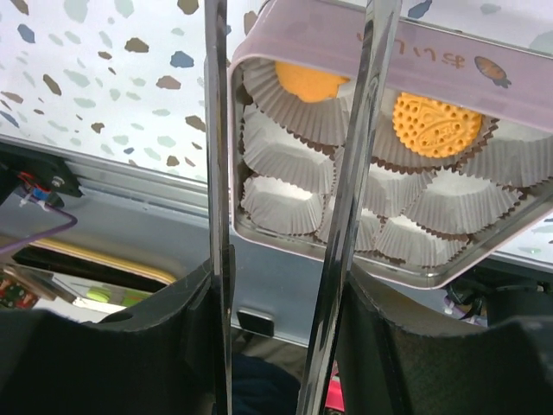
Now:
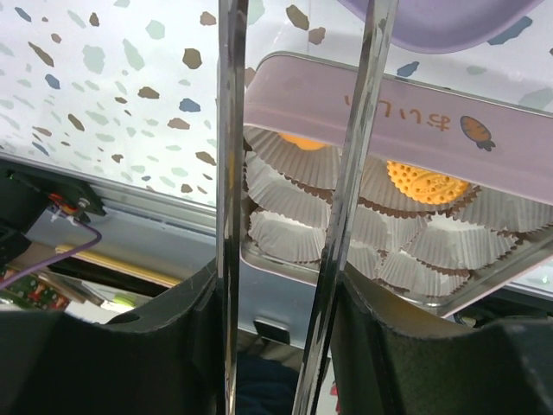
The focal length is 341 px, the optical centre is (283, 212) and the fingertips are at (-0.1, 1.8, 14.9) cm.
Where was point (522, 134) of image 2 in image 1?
[535, 74]
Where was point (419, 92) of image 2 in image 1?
[432, 33]
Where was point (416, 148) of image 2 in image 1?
[434, 82]
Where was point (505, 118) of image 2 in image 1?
[518, 60]
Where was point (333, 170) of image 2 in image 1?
[336, 125]
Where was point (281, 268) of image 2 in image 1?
[274, 241]
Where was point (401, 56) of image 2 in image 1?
out of view
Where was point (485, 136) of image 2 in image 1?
[500, 74]
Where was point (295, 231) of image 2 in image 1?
[289, 204]
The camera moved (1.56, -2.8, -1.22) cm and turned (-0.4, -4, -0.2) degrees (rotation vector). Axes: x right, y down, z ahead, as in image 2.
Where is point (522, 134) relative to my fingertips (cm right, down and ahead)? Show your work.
Same point in image 1: (535, 74)
Lens distortion: small
With the camera's turn undone = (535, 74) rotated by (0.4, 4, 0.2) degrees = (575, 64)
Shift in y = 64 - 134 = -70 px
Pixels from centre = 64 - 212 = -148 px
Depth = (focal length × move down - pixels from centre × move ahead) / shift = (341 × (-2.8) - (-148) × (-1.22)) / (-70) = (-954.8 - 180.56) / (-70) = -1135.36 / (-70) = 16.2 cm
Right of the camera ≈ 11.5 cm
Down from the camera ≈ -3.8 cm
Offset = (right, down, depth) - fingertips = (11.5, -3.8, 16.2) - (-0.1, 1.8, 14.9) = (11.6, -5.6, 1.3) cm
Between the fingers? no
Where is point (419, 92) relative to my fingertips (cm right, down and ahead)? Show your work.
Same point in image 1: (432, 33)
Lens distortion: small
With the camera's turn undone = (432, 33) rotated by (0.4, 4, 0.2) degrees = (463, 24)
Shift in y = 24 - 92 = -68 px
Pixels from centre = 24 - 212 = -188 px
Depth = (focal length × move down - pixels from centre × move ahead) / shift = (341 × (-2.8) - (-188) × (-1.22)) / (-68) = (-954.8 - 229.36) / (-68) = -1184.16 / (-68) = 17.4 cm
Right of the camera = (x - centre x) × depth / focal length = (419 - 283) × 17.4 / 341 = 6.9 cm
Down from the camera = (y - centre y) × depth / focal length = (92 - 212) × 17.4 / 341 = -6.1 cm
Offset = (right, down, depth) - fingertips = (6.9, -6.1, 17.4) - (-0.1, 1.8, 14.9) = (7.0, -7.9, 2.5) cm
Between the fingers? no
